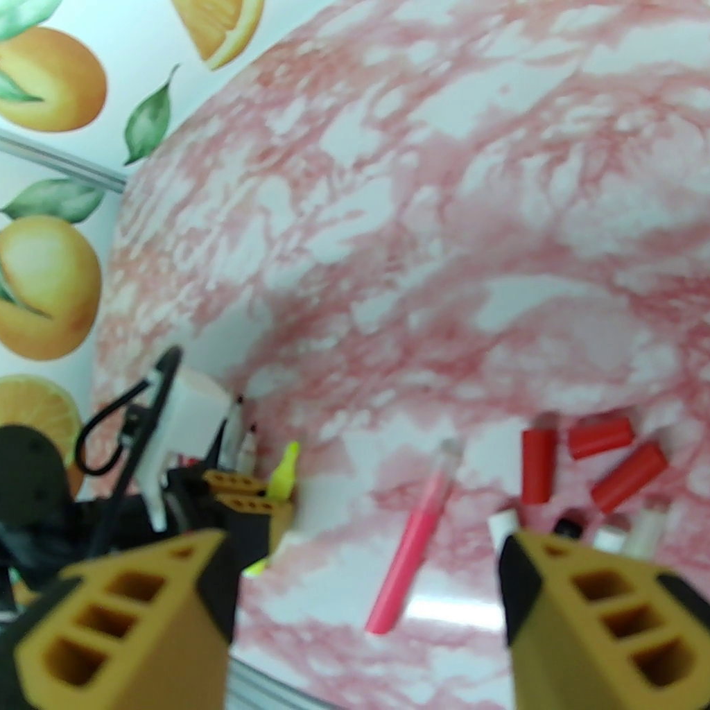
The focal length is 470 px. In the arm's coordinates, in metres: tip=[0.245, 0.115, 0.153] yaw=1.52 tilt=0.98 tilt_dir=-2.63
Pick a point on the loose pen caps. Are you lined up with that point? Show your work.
Loose pen caps: at (537, 465)
Spot straight below the gripper: (566, 504)
Gap right in the image ≈ -0.010 m
Gap up in the image ≈ 0.022 m
Image right, in the arm's axes = (cos(yaw), sin(yaw)) = (cos(1.52), sin(1.52)) = (0.051, 0.999)
Image up, in the arm's axes = (-sin(yaw), cos(yaw)) = (-0.999, 0.051)
Move = gap right × image right + gap up × image up = -0.010 × (0.051, 0.999) + 0.022 × (-0.999, 0.051) = (-0.022, -0.009) m
Goal = tip + move = (0.245, 0.115) + (-0.022, -0.009) = (0.223, 0.106) m
Length of the move = √((-0.022)² + (-0.009)²) = 0.024 m
Lined up (within 0.02 m)? 0.024 ≥ 0.02, so no
